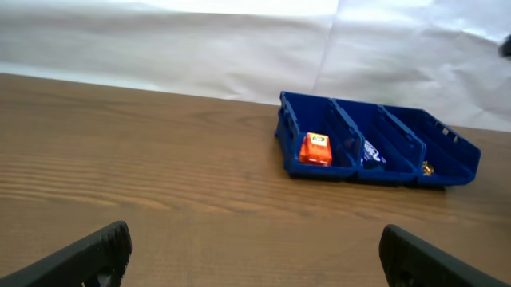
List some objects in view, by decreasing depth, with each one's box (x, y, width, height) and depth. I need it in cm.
- blue plastic bin: [275, 92, 87, 87]; 48.4 cm
- gold wrapped candy: [422, 161, 12, 14]; 43.3 cm
- dark blue snack package: [361, 140, 25, 31]; 41.6 cm
- blue plastic bin: [386, 106, 95, 80]; 41.3 cm
- blue plastic bin: [335, 100, 90, 84]; 40.9 cm
- orange snack package: [299, 132, 33, 34]; 39.1 cm

